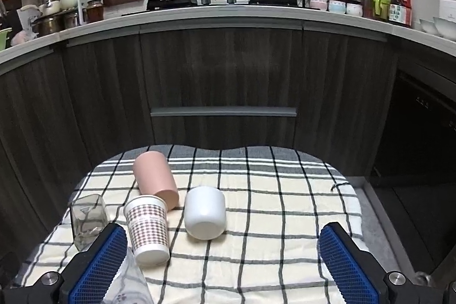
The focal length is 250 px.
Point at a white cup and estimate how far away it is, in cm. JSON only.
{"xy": [204, 215], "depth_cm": 36.7}
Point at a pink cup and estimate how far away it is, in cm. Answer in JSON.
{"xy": [152, 170], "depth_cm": 45.1}
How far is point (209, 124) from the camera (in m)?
1.02
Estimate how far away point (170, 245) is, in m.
0.39
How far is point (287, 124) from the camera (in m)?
1.00
